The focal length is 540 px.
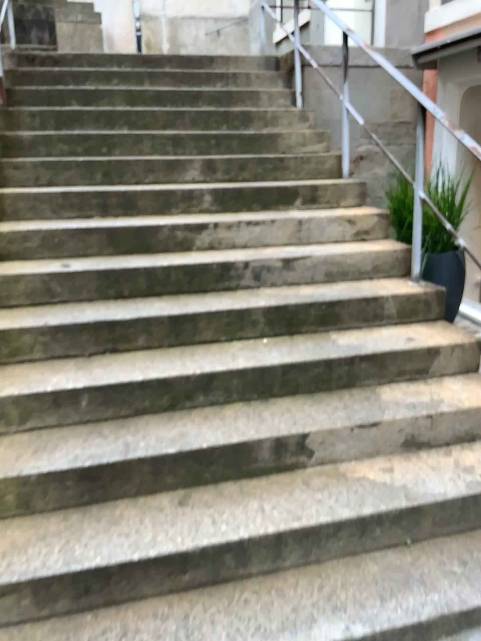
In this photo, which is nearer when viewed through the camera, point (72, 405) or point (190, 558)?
point (190, 558)

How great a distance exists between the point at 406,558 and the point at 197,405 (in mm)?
970

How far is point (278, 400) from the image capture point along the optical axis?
7.51ft

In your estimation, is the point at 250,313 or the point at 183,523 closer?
the point at 183,523

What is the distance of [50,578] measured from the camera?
169 centimetres

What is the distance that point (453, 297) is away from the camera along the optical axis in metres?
3.60

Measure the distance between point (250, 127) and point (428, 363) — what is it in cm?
236

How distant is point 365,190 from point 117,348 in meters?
2.10

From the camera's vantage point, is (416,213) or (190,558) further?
(416,213)

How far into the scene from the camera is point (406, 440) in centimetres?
222

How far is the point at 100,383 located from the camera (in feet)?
7.26

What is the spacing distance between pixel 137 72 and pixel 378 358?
3.47 metres

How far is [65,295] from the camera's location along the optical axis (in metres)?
2.61

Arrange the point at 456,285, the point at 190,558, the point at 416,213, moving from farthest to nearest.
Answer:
the point at 456,285 > the point at 416,213 > the point at 190,558

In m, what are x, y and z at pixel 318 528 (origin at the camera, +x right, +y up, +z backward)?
(0.27, -0.74, -1.86)

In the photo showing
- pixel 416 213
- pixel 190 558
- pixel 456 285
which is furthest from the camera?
pixel 456 285

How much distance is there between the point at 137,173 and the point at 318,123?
5.46 feet

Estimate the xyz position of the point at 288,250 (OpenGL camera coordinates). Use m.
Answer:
(0.28, 0.36, -3.11)

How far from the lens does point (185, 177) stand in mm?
3525

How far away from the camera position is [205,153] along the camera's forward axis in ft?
12.4

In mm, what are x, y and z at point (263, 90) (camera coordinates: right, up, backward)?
(200, 1898, -4578)

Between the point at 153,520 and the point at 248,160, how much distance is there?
8.72 feet

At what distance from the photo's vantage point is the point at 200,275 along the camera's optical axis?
9.44 ft
